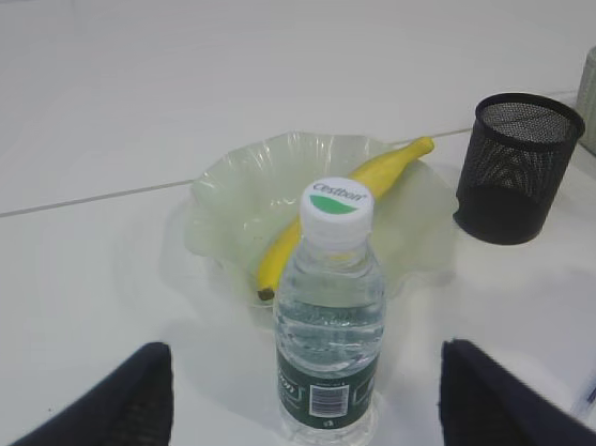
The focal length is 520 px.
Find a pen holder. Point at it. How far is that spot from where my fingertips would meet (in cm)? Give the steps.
Where the fingertips would meet: pixel (307, 377), depth ~ 12.0 cm
Pen holder: pixel (517, 167), depth ~ 41.4 cm
Ahead = object depth - fingertip depth = 41.4 - 12.0 = 29.4 cm
Right of the fingertips ~ 17.0 cm
Down from the fingertips ~ -8.8 cm
Distance = sqrt(ahead**2 + right**2 + down**2) = sqrt(29.4**2 + 17.0**2 + (-8.8)**2) = 35.1 cm
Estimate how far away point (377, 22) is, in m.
0.832
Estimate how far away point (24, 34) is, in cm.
79.9
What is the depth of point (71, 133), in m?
0.595
